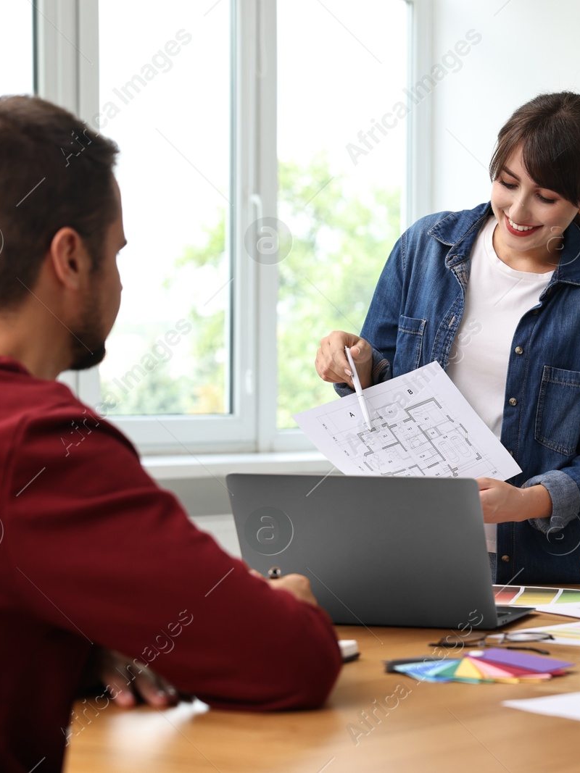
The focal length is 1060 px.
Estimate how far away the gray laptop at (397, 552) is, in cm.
136.9
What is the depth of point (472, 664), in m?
1.177
